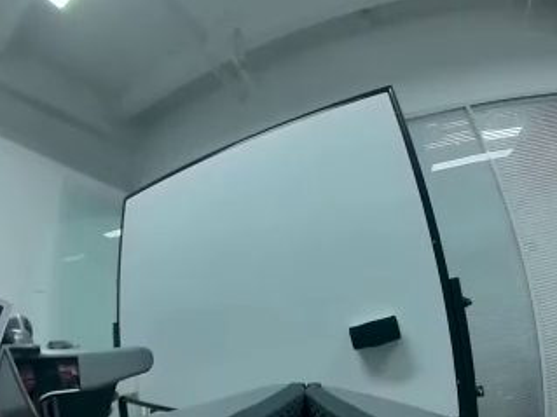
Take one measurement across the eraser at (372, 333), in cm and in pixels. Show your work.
Real size ≈ 10.7 cm
Edges: (352, 340), (399, 326)
Size in pixels = sqrt((399 - 352)^2 + (340 - 326)^2) = 49 px
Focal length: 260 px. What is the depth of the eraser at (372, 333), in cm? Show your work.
Depth = focal length * real size / size in pixels = 260 * 10.7 / 49 = 56.8 cm
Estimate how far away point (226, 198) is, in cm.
83.1
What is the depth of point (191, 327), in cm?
78.3
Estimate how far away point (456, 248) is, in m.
1.55
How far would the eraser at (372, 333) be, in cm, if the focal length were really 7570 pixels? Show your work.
Depth = focal length * real size / size in pixels = 7570 * 10.7 / 49 = 1653.0 cm
